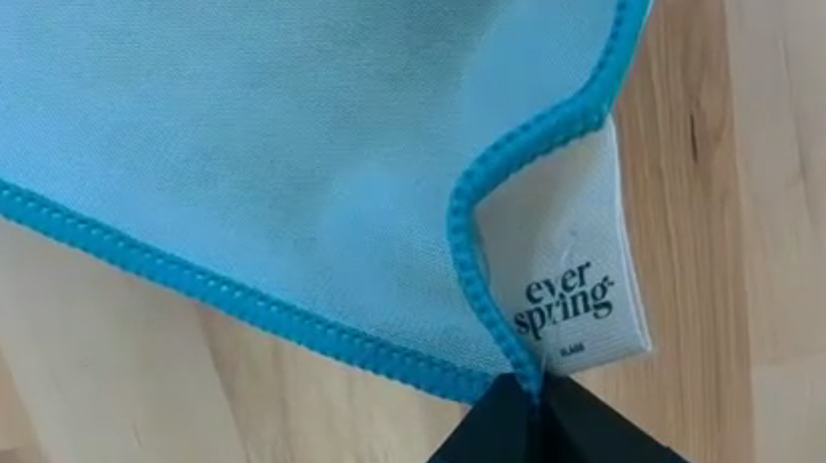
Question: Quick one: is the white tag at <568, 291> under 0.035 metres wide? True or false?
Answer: true

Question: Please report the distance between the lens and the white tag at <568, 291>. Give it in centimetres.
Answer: 11.0 centimetres

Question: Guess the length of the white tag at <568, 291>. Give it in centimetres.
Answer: 3.8 centimetres

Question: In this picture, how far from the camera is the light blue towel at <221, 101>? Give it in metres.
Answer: 0.135 metres

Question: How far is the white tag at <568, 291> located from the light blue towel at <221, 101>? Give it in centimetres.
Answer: 8.3 centimetres

